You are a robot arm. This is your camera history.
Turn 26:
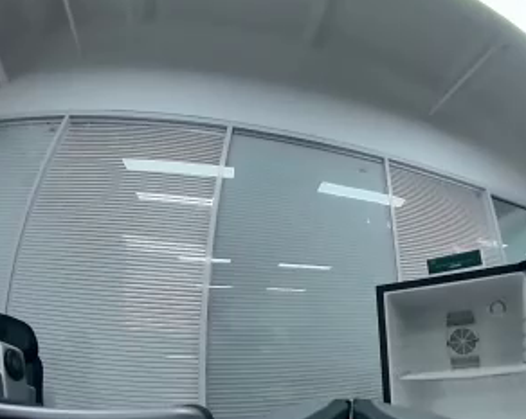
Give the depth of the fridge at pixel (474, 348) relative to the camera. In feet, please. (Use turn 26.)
1.8 feet
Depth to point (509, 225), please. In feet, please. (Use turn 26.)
6.2 feet
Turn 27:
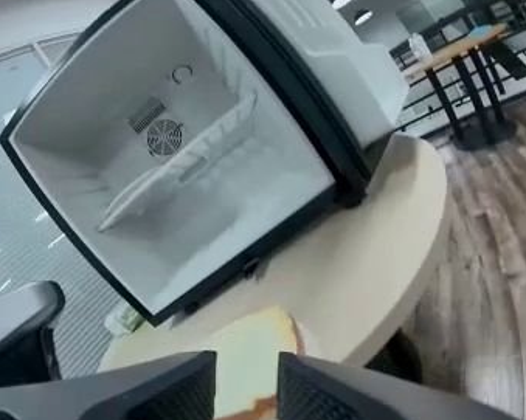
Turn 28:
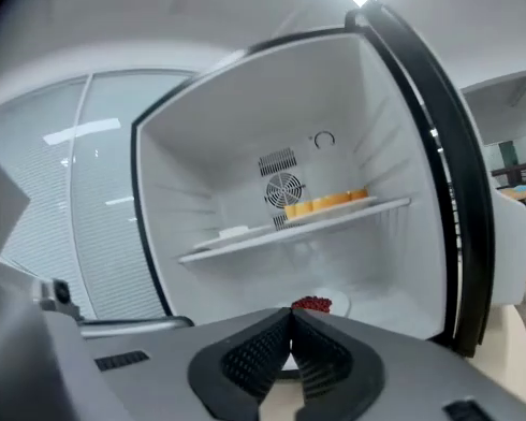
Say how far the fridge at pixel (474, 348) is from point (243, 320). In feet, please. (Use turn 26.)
3.4 feet
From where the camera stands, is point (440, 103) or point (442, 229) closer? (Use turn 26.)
Point (442, 229)
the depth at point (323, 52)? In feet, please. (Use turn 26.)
8.1 feet
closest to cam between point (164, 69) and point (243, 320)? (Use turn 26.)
Point (243, 320)
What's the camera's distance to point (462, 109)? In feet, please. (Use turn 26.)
7.9 feet
